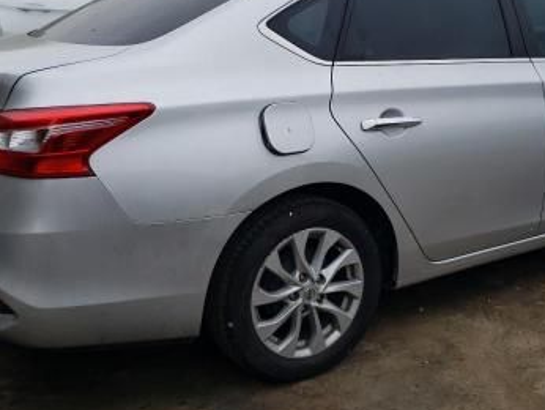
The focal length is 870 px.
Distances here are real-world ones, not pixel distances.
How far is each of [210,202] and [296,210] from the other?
1.13 ft

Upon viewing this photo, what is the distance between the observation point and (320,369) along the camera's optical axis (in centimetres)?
317

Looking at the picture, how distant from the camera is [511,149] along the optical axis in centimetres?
343

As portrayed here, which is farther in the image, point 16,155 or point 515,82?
point 515,82

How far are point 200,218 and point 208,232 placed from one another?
0.19ft

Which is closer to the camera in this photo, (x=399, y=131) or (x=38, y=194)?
(x=38, y=194)

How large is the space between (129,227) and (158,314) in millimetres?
319

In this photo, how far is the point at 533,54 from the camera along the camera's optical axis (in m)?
3.59

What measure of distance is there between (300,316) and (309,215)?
36 centimetres

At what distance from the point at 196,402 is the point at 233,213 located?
72 centimetres

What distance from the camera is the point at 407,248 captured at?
10.8 feet

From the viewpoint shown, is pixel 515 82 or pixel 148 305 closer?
pixel 148 305

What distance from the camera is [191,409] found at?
119 inches

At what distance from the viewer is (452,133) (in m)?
3.26

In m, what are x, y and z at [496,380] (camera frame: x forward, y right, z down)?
(3.12, 0.81, 0.63)

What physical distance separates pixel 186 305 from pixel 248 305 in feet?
0.70

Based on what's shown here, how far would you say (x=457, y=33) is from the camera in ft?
11.2

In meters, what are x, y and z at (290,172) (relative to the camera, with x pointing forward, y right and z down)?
(2.86, 0.06, -0.11)

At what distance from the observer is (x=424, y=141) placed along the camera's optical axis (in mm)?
3186

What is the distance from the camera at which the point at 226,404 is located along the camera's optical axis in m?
3.04

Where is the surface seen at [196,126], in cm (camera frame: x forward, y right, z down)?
(273, -24, -24)
